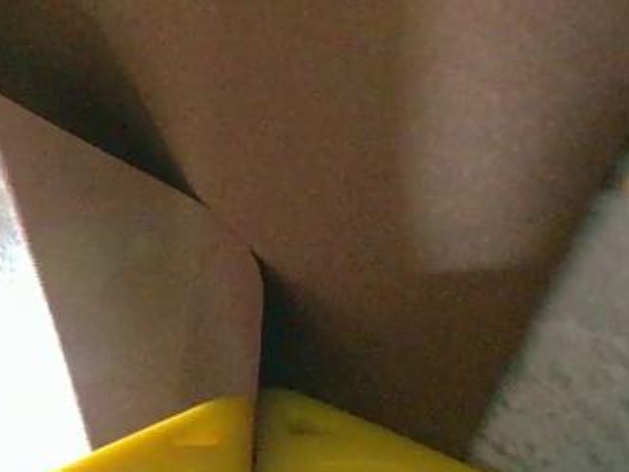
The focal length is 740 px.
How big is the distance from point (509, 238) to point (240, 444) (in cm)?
3.5

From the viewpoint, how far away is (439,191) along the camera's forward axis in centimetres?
7.0

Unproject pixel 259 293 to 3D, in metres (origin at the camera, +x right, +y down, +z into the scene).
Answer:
(-0.007, 0.007, 0.090)

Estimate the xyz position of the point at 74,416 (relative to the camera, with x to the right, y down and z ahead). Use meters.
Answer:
(-0.049, 0.037, 0.151)

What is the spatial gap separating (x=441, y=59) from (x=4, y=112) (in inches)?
3.00

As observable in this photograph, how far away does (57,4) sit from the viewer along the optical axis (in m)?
0.11

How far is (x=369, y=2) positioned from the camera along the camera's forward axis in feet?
0.23

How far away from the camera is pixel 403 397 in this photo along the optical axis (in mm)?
81

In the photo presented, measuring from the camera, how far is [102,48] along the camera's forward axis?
0.338 ft

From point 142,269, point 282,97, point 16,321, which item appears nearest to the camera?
point 282,97

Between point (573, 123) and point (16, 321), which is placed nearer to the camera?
point (573, 123)

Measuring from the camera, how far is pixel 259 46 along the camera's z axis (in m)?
0.08

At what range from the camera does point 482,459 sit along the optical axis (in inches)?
2.99

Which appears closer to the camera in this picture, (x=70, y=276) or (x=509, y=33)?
(x=509, y=33)

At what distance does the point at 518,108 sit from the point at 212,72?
4.0 cm

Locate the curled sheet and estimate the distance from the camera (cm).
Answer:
[433,38], 6.5 cm

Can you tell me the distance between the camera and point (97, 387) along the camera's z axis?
11.4 cm
